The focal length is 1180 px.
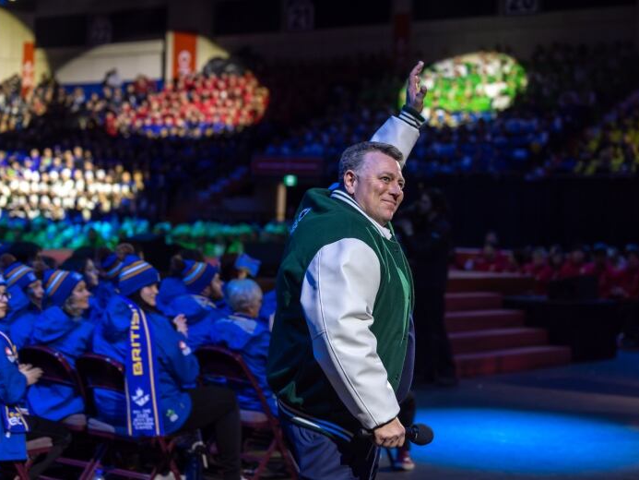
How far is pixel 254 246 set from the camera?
13859 millimetres

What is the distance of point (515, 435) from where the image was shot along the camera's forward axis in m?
9.25

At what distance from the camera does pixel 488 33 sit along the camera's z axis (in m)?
30.6

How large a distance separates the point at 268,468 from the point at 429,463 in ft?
3.73

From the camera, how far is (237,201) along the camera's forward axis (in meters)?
28.4

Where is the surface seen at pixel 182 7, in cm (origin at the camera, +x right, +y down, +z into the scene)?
(-439, -742, 3779)

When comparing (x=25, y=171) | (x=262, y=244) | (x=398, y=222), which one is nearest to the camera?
(x=398, y=222)

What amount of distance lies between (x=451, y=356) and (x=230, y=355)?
506 centimetres

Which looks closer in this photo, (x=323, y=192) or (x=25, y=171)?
(x=323, y=192)

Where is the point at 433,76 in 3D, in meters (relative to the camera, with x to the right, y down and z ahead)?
(2.92, -4.18, 30.26)

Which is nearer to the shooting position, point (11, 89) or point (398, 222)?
point (398, 222)

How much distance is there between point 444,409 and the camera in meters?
10.4

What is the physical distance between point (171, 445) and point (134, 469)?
3.22ft

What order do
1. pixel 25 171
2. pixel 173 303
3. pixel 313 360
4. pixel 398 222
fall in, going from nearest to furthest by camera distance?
pixel 313 360 → pixel 173 303 → pixel 398 222 → pixel 25 171

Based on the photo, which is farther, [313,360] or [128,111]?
[128,111]

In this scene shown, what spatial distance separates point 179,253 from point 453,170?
13233mm

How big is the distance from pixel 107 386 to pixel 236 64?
97.6 ft

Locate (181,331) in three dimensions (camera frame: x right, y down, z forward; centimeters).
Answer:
(-78, 52, 665)

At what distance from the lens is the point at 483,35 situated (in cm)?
3067

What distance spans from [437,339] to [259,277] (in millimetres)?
2521

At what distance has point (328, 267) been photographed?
12.0 feet

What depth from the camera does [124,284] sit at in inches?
248

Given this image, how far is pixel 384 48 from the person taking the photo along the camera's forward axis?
3271 cm
